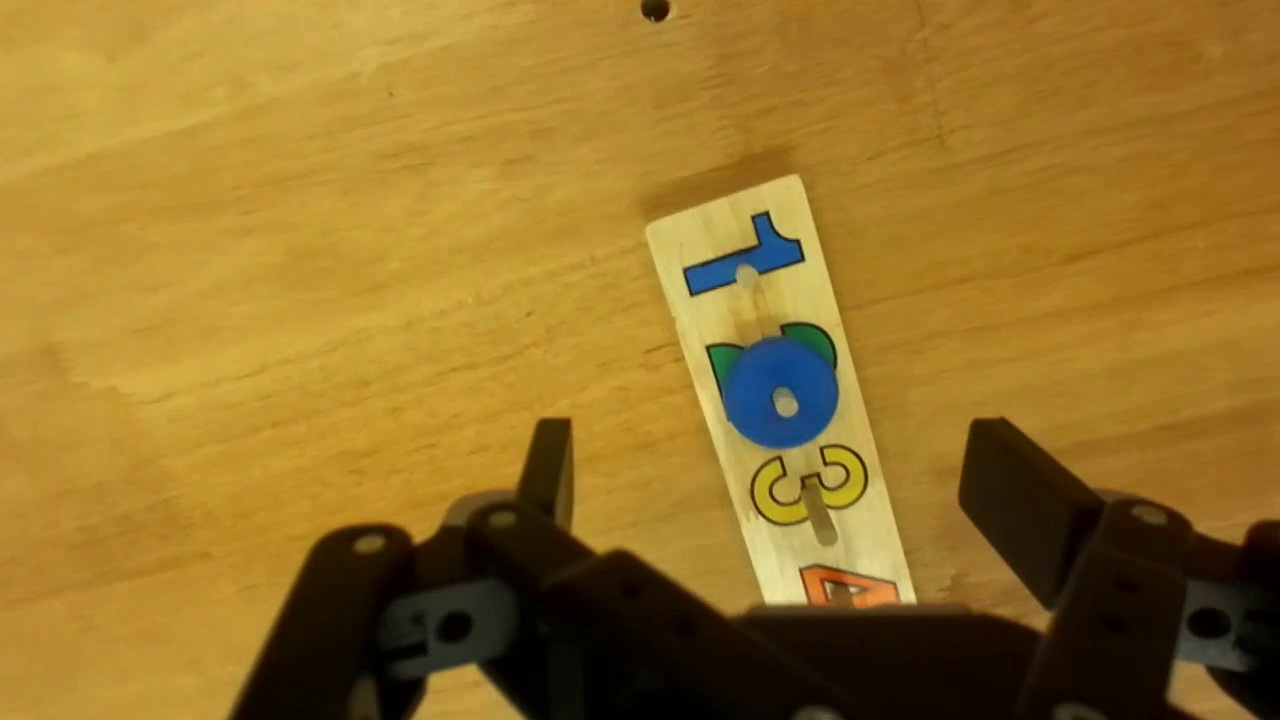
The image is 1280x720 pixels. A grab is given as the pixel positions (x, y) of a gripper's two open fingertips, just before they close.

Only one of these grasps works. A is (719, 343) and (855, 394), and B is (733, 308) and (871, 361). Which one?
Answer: A

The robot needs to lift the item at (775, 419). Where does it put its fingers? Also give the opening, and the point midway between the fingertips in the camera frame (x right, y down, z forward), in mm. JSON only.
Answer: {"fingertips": [[694, 398], [867, 369]], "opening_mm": 58, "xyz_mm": [46, 7, 245]}

